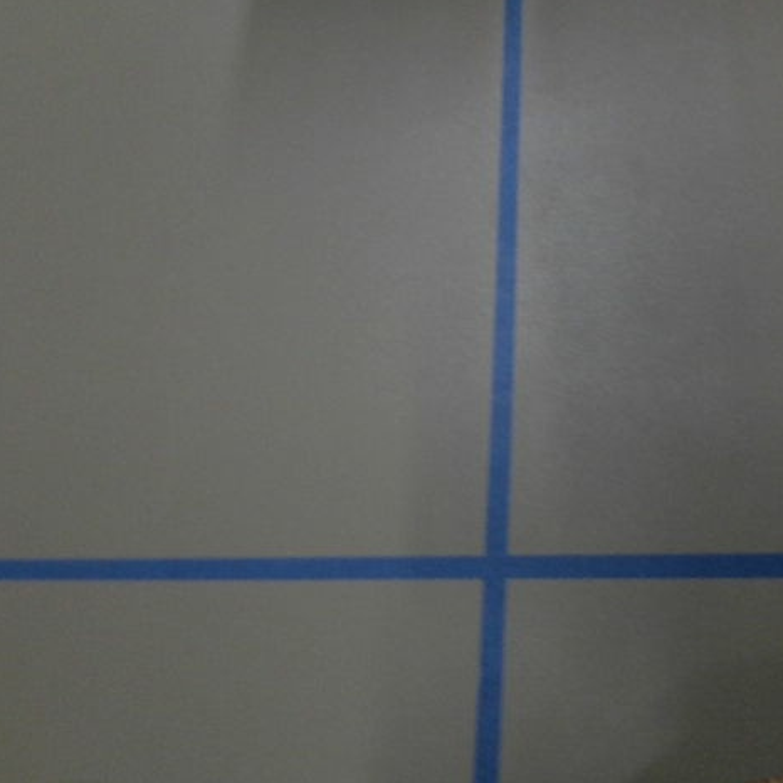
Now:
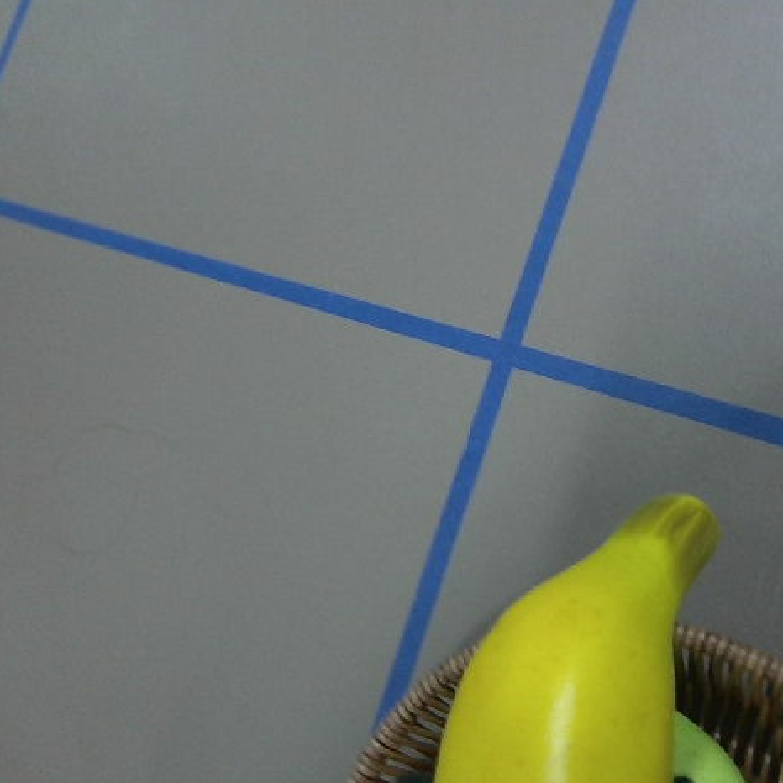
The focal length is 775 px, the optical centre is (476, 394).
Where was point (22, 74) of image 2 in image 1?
out of view
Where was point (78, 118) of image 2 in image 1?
out of view
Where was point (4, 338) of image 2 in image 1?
out of view
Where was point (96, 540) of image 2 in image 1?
out of view
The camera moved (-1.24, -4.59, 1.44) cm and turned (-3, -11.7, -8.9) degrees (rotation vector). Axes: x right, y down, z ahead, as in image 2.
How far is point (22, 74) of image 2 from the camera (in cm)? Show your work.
Match in image 1: out of view, so can't triangulate
Depth by eye ≈ 49.1 cm
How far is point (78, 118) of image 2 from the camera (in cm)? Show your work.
Match in image 1: out of view, so can't triangulate
Depth by eye ≈ 46.4 cm
